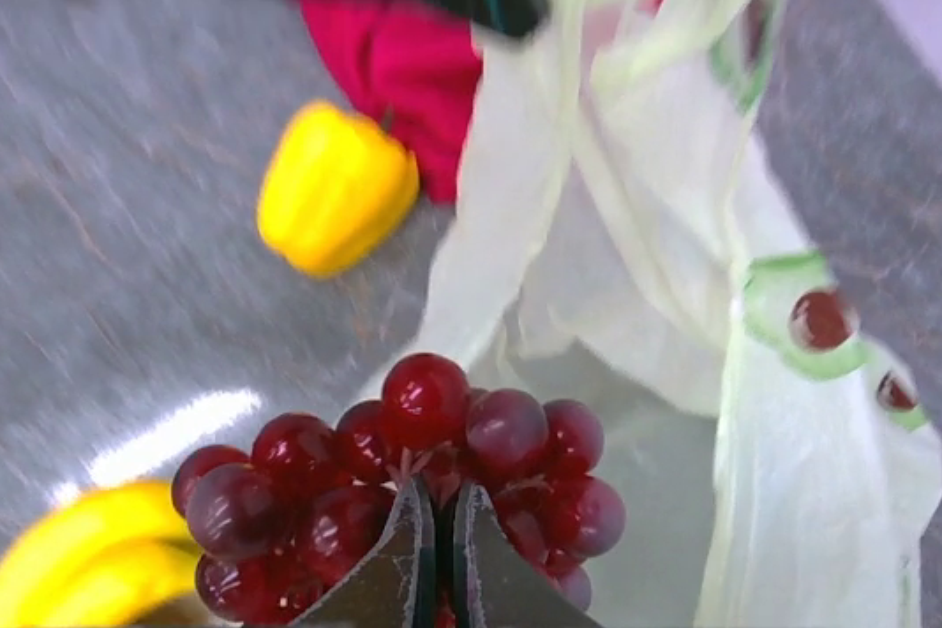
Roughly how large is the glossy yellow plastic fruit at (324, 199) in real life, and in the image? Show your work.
Actual size ~ 8.8 cm
Opposite edges: (283, 254), (379, 127)
Size in pixels = sqrt((379 - 283)**2 + (254 - 127)**2) = 159 px
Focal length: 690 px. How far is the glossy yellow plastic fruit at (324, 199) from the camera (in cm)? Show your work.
Depth = focal length * actual size / size in pixels = 690 * 8.8 / 159 = 38.2 cm
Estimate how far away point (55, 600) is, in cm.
33.5
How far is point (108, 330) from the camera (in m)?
0.427
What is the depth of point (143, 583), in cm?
33.6
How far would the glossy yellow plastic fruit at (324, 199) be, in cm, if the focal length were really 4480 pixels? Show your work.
Depth = focal length * actual size / size in pixels = 4480 * 8.8 / 159 = 247.9 cm
